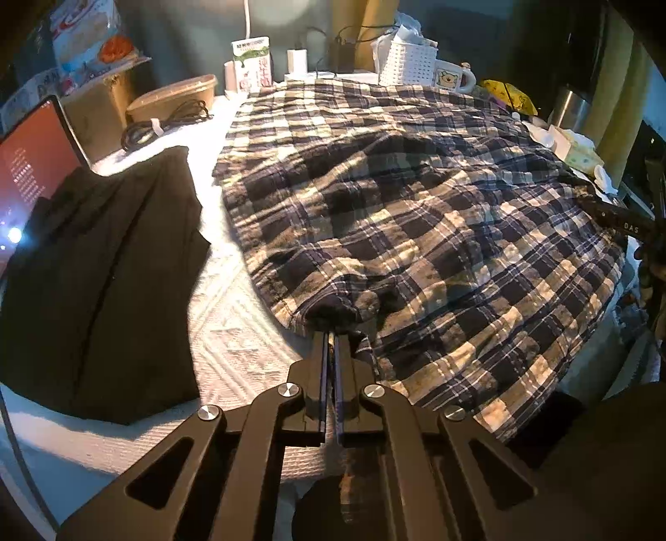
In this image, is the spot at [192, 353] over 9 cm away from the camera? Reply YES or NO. YES
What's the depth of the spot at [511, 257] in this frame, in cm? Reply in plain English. Depth: 16.2 cm.
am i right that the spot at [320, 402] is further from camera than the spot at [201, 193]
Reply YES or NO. NO
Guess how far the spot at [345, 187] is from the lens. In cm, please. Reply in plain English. Somewhere near 17.8 cm.
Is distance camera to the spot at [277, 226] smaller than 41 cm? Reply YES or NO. YES
